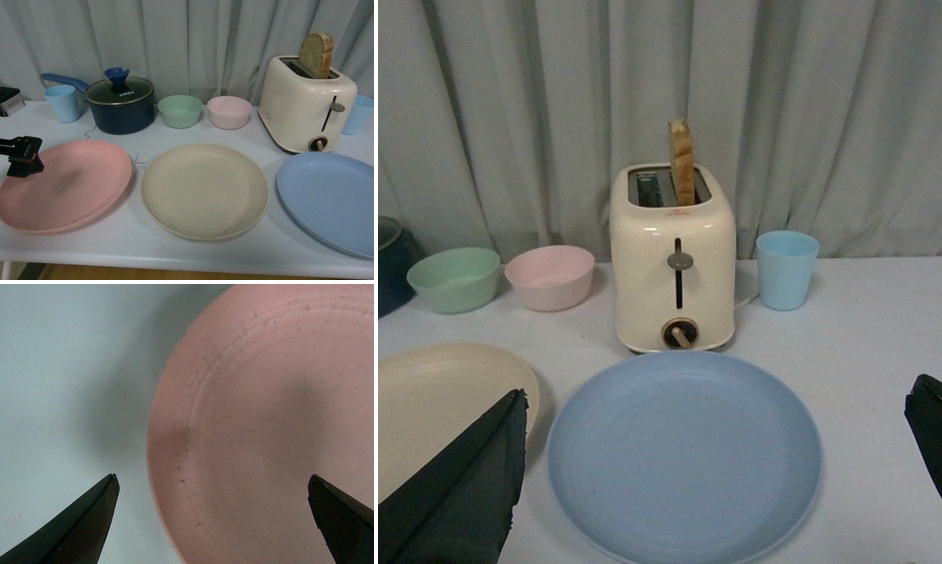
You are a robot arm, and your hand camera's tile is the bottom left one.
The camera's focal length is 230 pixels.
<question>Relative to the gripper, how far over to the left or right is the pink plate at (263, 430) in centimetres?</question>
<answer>4.3 cm right.</answer>
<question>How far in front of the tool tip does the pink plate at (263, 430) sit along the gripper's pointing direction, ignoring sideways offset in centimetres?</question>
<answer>About 5.9 cm.</answer>
